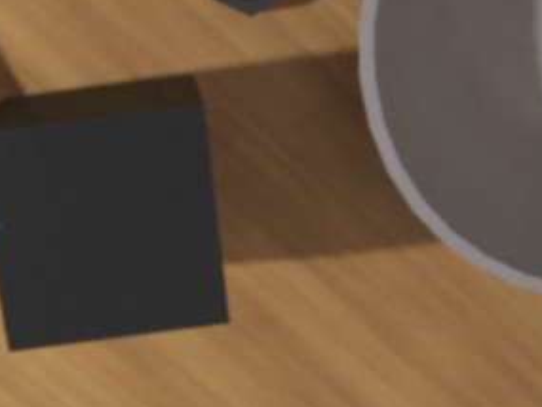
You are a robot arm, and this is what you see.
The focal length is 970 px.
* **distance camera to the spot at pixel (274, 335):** 24 cm
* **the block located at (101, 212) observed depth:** 18 cm
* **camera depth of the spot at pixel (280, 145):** 23 cm
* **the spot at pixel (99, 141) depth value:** 18 cm
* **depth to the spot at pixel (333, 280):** 24 cm
